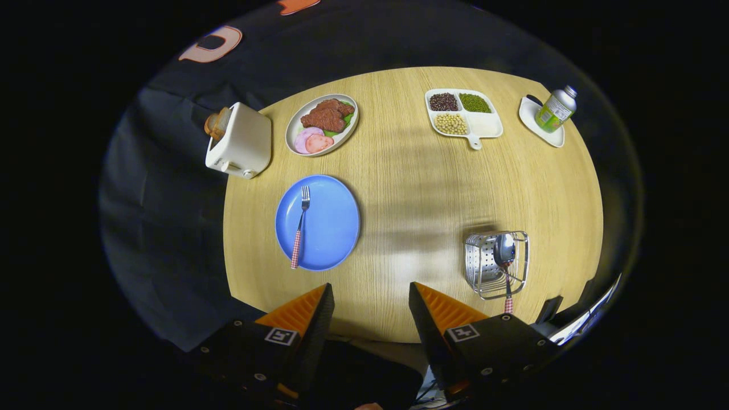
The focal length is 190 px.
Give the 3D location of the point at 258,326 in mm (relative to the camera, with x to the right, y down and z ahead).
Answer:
(-55, 65, 63)

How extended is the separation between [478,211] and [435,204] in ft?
0.270

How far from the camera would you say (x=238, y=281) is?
458 mm

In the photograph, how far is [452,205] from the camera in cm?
30.7

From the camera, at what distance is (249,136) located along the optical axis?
1.181ft

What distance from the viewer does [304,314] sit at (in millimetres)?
91

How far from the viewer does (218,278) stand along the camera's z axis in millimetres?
592

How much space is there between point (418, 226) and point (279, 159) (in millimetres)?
398

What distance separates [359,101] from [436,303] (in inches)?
19.45

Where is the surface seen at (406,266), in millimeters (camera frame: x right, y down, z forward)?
(68, 113, 322)

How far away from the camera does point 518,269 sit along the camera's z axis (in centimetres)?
25.1

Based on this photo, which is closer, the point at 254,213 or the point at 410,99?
the point at 410,99

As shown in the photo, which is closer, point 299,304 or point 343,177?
point 299,304

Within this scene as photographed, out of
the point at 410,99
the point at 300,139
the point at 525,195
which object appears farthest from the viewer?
the point at 300,139

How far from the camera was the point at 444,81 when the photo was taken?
333 millimetres

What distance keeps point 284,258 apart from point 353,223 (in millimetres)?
208

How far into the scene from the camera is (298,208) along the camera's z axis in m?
0.391
